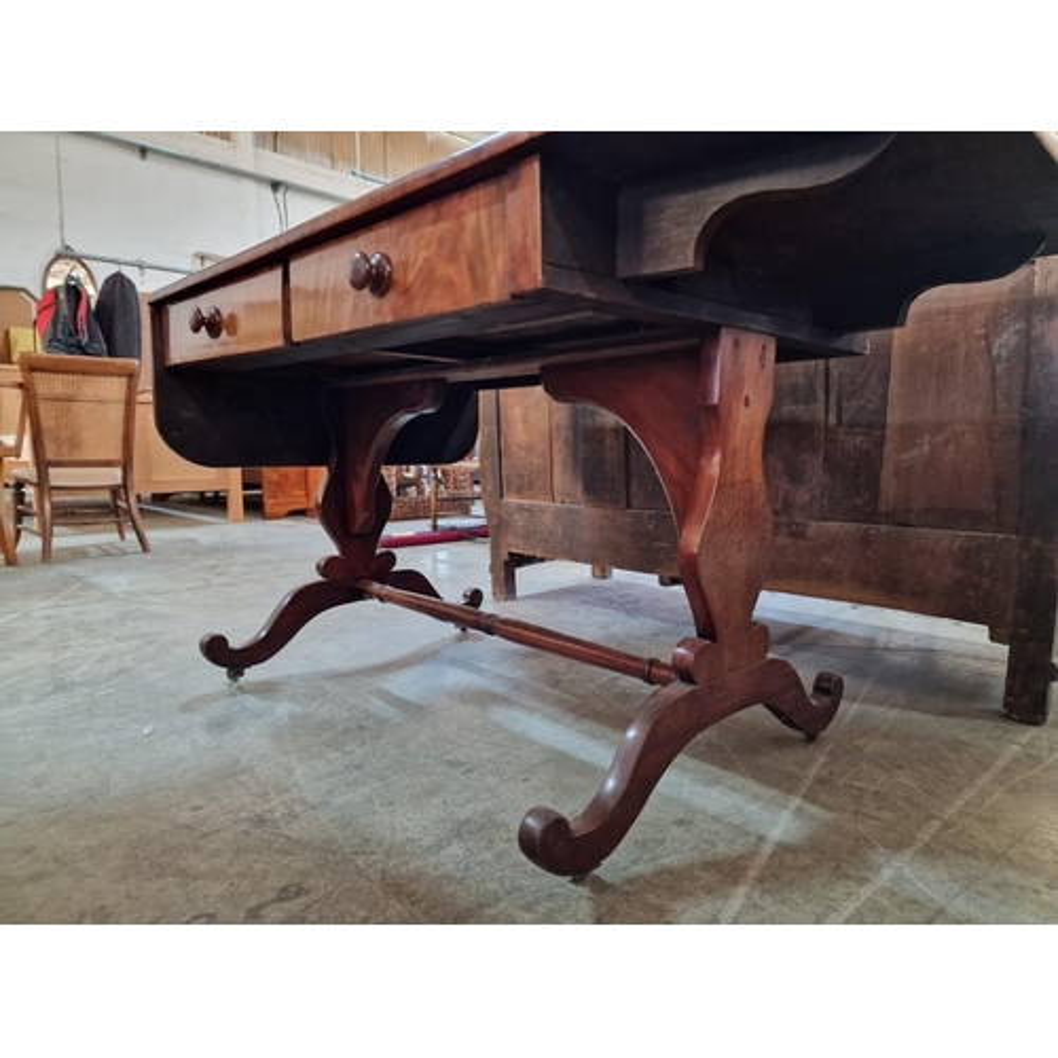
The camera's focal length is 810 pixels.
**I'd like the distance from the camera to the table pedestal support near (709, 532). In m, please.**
Approximately 1.074 m

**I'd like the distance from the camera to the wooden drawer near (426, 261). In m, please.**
Approximately 0.951 m

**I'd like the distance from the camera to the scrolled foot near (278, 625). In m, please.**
Approximately 1.651 m

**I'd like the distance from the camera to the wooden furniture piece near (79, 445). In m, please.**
Approximately 3.311 m

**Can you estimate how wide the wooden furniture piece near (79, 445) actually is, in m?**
Approximately 0.397 m

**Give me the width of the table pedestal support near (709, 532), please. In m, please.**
Approximately 0.712 m

